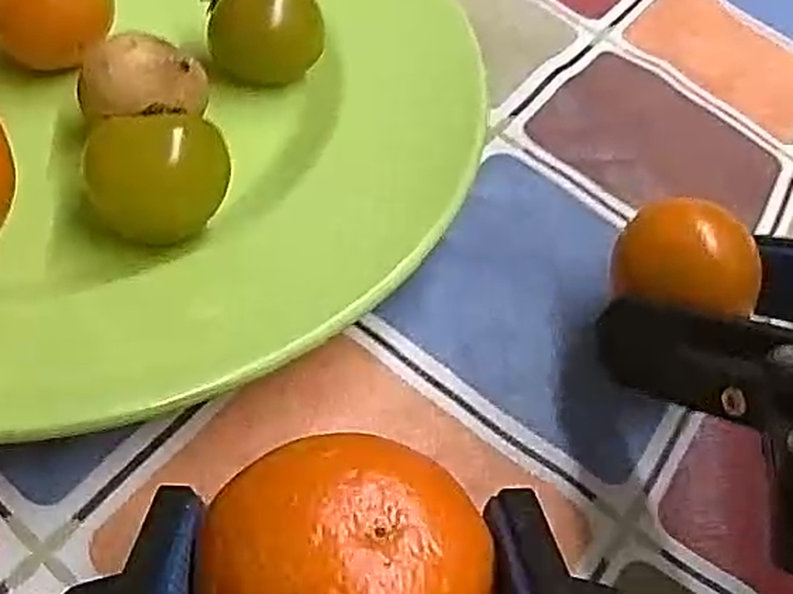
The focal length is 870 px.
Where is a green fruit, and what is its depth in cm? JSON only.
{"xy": [154, 176], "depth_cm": 15.8}
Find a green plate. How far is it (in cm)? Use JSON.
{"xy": [75, 328], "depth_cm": 14.6}
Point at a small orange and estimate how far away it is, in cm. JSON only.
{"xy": [341, 556], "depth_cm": 9.8}
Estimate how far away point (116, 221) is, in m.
0.16
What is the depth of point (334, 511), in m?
0.10
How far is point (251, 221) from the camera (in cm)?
17.4
